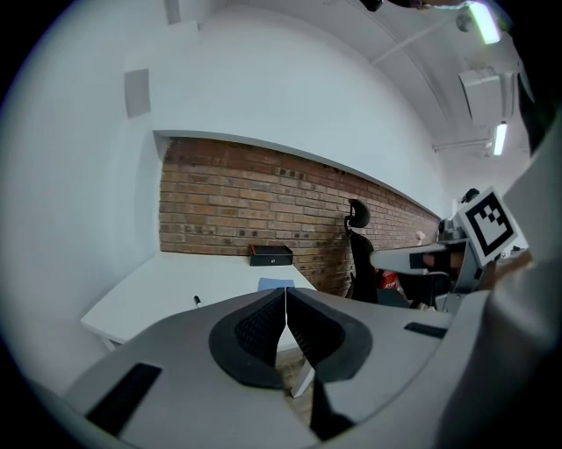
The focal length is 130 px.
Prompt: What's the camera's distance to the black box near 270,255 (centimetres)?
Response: Approx. 71 cm.

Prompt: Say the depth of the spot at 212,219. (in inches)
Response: Approx. 28 in.

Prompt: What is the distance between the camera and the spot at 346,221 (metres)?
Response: Approx. 0.85 m.

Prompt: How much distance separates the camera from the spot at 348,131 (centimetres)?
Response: Approx. 79 cm.

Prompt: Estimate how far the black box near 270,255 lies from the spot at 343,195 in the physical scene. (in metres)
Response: Approx. 0.76 m.

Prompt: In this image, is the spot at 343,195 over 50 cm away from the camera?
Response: Yes.

